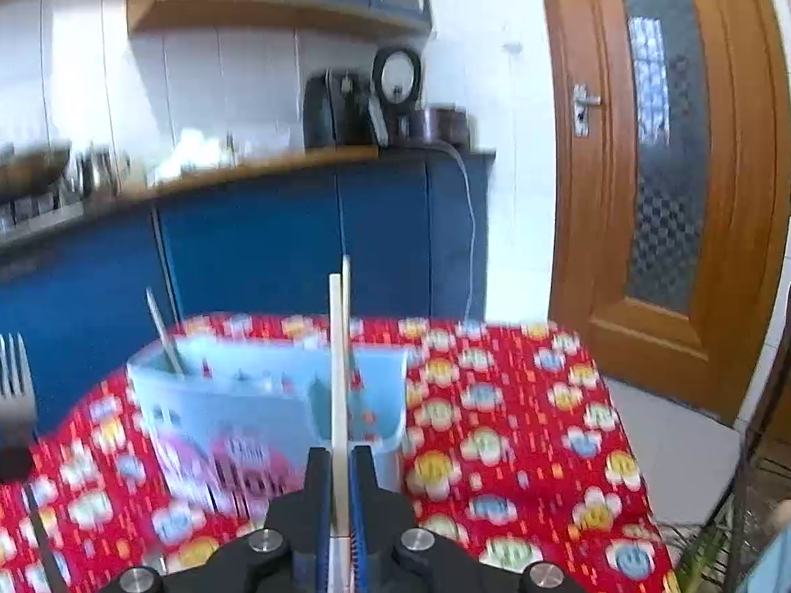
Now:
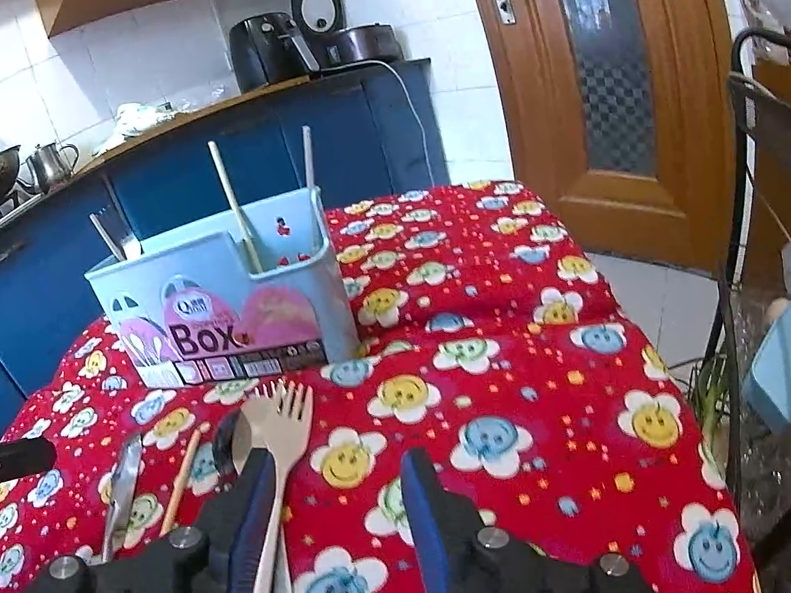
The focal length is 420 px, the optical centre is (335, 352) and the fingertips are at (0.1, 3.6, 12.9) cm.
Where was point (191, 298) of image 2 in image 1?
[247, 443]
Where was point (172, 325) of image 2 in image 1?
[218, 457]
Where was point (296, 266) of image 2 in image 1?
[374, 447]
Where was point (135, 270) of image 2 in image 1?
[190, 392]
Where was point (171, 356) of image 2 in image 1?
[208, 482]
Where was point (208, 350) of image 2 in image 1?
[253, 492]
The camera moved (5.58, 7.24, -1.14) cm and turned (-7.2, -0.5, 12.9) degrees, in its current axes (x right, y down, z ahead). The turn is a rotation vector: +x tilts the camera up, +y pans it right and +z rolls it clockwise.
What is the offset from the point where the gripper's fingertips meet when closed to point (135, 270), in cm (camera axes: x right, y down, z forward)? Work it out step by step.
Match in image 1: (190, 392)
Lens distortion: too large to triangulate
Depth by eye ≈ 26.8 cm
Right of the camera ≈ -14.1 cm
Down from the camera ≈ -5.8 cm
From the fingertips = (right, down, depth) - fingertips = (-14.1, -5.8, 26.8) - (0.1, 3.6, 12.9) = (-14.2, -9.4, 13.9) cm
Would closing now pinch that exact spot? no
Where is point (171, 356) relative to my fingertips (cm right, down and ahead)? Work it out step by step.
Match in image 1: (208, 482)
Lens distortion: too large to triangulate
Depth by eye ≈ 30.6 cm
Right of the camera ≈ -12.6 cm
Down from the camera ≈ 0.3 cm
From the fingertips = (right, down, depth) - fingertips = (-12.6, 0.3, 30.6) - (0.1, 3.6, 12.9) = (-12.7, -3.3, 17.7) cm
Would closing now pinch that exact spot? no
